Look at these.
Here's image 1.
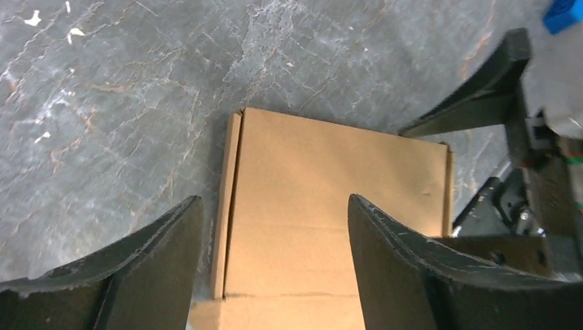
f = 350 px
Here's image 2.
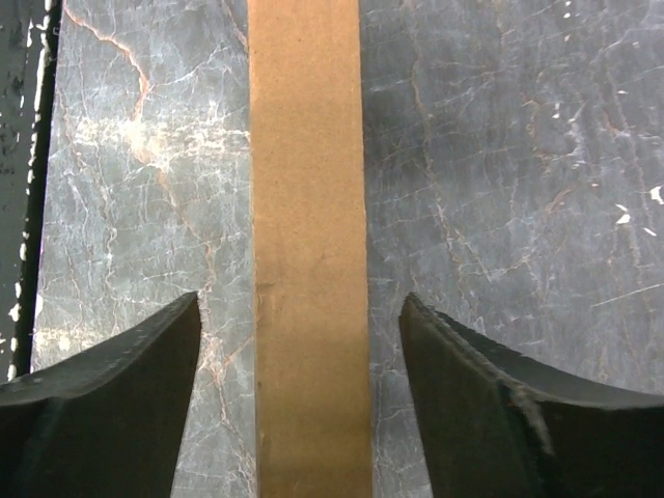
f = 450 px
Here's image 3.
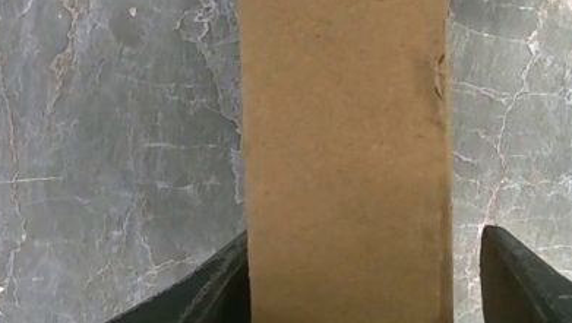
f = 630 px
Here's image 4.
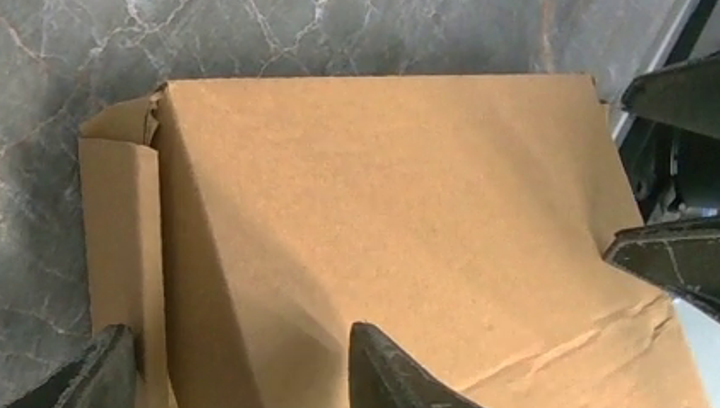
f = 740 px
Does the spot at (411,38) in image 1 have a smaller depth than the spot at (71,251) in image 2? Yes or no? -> no
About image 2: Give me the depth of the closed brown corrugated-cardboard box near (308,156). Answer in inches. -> 4.5
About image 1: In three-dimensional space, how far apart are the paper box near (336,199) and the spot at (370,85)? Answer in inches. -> 4.7
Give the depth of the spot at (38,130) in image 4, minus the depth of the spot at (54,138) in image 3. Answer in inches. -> -3.7
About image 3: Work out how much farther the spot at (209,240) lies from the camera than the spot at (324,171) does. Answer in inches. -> 5.9
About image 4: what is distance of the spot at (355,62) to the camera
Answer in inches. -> 9.0
